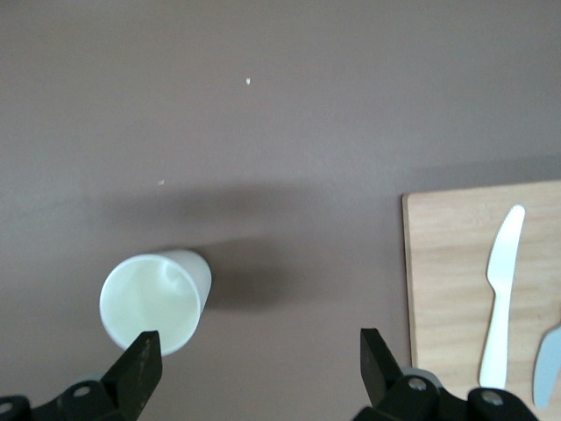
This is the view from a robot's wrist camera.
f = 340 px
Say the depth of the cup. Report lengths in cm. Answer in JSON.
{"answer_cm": 32.0}

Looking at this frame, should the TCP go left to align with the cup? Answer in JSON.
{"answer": true}

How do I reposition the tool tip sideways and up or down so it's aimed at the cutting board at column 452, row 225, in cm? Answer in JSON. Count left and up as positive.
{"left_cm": -16.6, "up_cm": 3.1}

